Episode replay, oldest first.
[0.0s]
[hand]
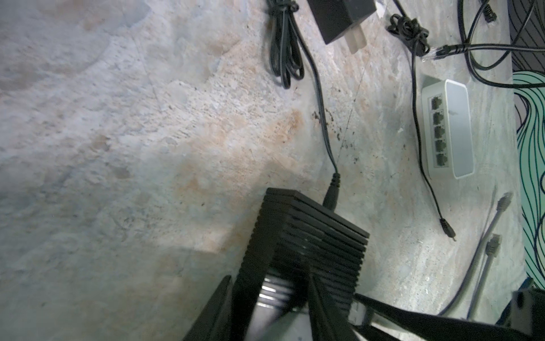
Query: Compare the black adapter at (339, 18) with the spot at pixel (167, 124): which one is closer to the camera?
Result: The spot at pixel (167, 124).
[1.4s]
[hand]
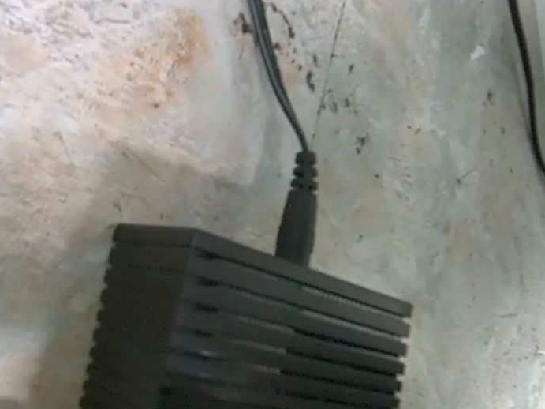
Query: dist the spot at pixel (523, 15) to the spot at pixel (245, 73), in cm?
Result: 16.3 centimeters.
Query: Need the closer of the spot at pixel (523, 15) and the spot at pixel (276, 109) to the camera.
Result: The spot at pixel (276, 109).
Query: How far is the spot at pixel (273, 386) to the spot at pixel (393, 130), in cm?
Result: 10.2 centimeters.
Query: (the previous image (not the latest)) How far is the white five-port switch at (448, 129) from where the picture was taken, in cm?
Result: 20.7 centimeters.
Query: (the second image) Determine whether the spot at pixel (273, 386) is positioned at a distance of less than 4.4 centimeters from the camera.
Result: Nope.
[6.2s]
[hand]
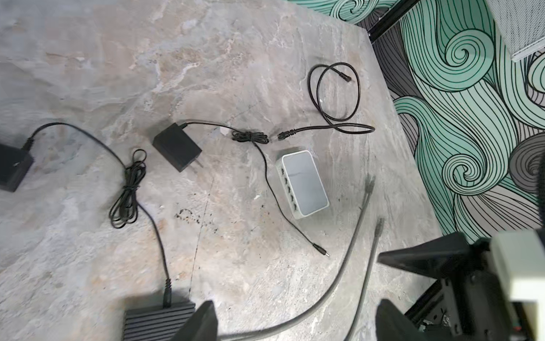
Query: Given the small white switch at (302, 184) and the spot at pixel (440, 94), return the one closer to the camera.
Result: The small white switch at (302, 184).
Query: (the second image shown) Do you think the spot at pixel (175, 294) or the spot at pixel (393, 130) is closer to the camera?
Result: The spot at pixel (175, 294).
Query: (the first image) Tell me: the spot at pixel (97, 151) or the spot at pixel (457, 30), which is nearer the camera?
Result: The spot at pixel (97, 151).
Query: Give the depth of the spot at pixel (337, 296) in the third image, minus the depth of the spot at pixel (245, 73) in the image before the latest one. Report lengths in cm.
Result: 27.3 centimeters.
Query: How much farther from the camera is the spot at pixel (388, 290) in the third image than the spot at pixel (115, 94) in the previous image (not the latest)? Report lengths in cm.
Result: 36.2 centimeters.
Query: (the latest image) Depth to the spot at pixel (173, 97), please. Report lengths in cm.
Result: 37.4 centimeters.
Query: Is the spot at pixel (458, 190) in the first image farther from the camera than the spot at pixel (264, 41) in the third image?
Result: Nope.
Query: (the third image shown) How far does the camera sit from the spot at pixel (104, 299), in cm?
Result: 27.1 centimeters.
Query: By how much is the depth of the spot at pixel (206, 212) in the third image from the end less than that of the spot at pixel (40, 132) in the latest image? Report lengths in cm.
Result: 18.9 centimeters.
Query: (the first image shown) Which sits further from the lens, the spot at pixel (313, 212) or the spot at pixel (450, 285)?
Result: The spot at pixel (450, 285).
